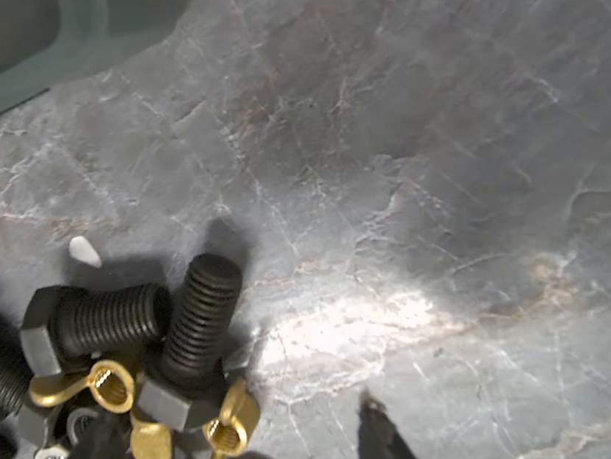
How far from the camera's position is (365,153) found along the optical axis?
125 millimetres

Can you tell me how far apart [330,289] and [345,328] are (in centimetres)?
1.1

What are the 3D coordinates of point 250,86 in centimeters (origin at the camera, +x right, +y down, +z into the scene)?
(-1.4, -3.5, 12.5)

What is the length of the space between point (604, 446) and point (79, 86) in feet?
0.53

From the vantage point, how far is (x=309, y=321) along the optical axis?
14.5 cm

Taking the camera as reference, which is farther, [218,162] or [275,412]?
[275,412]

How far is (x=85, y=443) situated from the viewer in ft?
0.27

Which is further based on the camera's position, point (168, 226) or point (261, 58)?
point (168, 226)

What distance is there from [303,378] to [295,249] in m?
0.04

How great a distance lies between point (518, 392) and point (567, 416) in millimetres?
12

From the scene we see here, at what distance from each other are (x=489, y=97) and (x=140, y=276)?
108mm

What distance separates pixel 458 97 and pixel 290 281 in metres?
0.06

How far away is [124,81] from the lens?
131mm

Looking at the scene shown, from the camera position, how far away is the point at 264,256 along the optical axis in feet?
0.46

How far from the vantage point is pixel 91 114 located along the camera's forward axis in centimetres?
13.7

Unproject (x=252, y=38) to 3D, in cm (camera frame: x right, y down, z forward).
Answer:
(-1.3, -4.5, 12.0)

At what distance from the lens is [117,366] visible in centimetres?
15.3

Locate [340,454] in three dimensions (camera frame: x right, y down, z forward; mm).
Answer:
(9, 60, 158)

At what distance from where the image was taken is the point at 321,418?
0.15 metres

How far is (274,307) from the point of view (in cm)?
14.6
